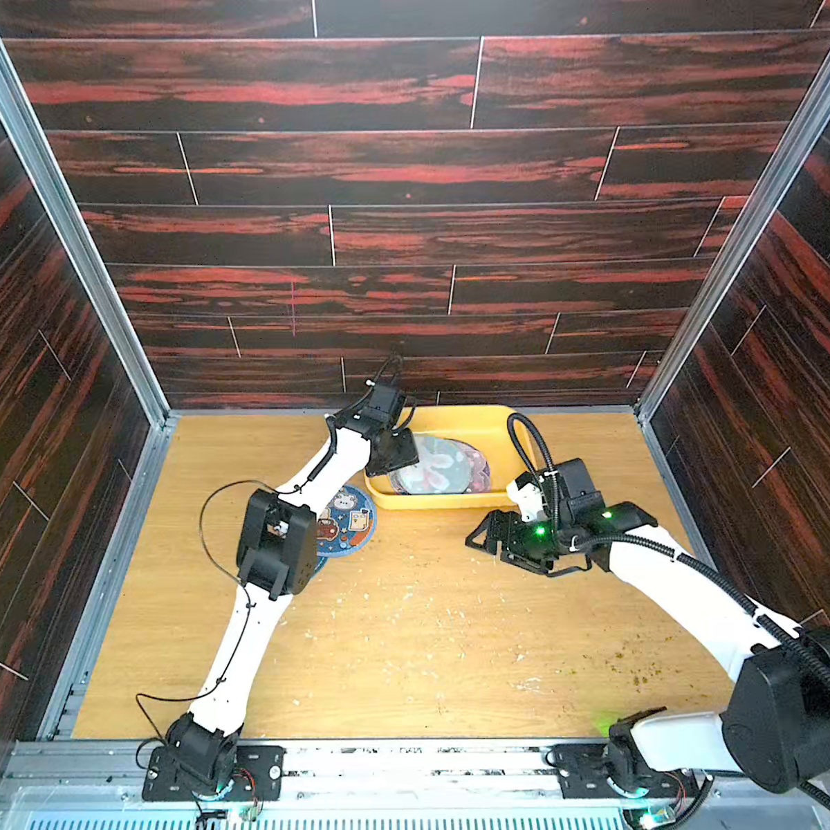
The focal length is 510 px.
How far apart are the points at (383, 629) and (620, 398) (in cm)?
80.8
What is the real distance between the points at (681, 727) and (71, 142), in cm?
116.5
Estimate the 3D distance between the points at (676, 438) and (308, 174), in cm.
93.6
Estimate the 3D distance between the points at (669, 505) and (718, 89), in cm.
73.5
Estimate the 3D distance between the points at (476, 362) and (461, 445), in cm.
18.6
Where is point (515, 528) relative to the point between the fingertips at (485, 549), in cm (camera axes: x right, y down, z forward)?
2.6, -4.7, -9.2
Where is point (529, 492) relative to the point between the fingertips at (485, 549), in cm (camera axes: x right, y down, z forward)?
5.8, -9.8, -5.3
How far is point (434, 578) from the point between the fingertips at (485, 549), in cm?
14.8
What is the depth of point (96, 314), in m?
1.002
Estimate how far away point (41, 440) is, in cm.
83.7
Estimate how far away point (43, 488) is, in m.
0.831
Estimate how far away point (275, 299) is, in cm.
100.2
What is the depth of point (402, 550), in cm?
99.3
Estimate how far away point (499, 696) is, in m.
0.818
